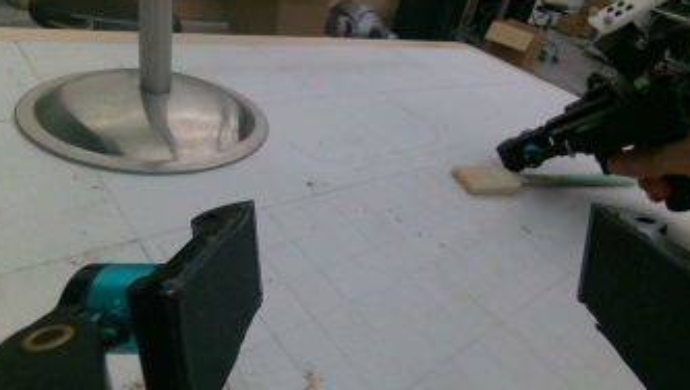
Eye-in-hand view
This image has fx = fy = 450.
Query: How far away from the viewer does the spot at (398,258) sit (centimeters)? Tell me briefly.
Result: Measured from the camera, the spot at (398,258) is 24 cm away.
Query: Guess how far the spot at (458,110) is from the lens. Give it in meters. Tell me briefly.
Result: The spot at (458,110) appears at a camera distance of 0.46 m.
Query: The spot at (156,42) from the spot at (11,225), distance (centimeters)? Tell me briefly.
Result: The spot at (156,42) and the spot at (11,225) are 14 cm apart.
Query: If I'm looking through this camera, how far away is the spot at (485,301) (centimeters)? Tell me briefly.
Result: The camera sees the spot at (485,301) at a depth of 23 cm.
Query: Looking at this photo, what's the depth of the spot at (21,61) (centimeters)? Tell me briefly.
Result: Measured from the camera, the spot at (21,61) is 34 cm away.
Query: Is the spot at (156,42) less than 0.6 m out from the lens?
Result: Yes
